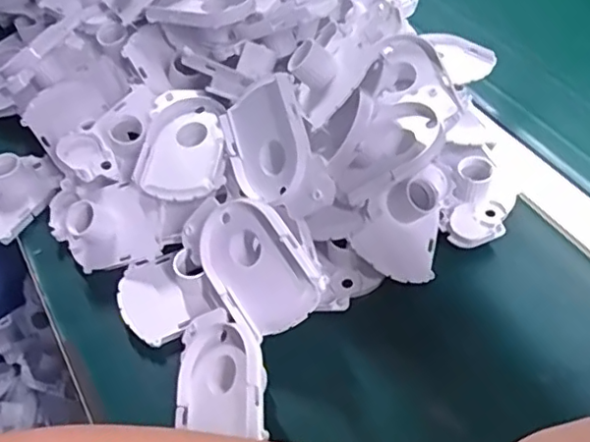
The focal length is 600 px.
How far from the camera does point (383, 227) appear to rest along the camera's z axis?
15.83 inches

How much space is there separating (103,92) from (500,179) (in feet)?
1.089

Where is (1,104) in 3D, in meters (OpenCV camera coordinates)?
(-0.261, -0.104, 0.535)

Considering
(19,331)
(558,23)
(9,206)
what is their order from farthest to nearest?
(558,23)
(19,331)
(9,206)

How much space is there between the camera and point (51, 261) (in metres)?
0.462

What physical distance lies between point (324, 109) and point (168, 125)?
123mm

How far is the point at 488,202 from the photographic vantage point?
1.468ft

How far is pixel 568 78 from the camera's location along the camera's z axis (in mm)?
1500

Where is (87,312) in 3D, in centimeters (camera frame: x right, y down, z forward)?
(-14.8, 6.5, 42.8)

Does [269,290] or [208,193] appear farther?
[208,193]

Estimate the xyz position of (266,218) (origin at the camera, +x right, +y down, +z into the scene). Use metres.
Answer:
(-0.017, -0.002, 0.373)

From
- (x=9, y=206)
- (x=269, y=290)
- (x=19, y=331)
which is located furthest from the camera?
(x=19, y=331)

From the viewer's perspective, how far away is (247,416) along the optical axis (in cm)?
33.4

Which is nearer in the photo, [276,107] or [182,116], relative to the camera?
[276,107]

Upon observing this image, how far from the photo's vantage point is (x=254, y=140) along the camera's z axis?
0.411 meters

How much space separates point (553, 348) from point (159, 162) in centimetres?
30.0

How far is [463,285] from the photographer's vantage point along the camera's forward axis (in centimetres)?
42.0

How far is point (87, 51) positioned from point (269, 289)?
29.8cm

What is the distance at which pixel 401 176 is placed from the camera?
0.387 meters

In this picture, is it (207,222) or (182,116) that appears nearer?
(207,222)

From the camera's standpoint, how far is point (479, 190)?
44.3cm

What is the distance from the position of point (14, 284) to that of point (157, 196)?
1.276 feet

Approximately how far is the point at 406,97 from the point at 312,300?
164 mm
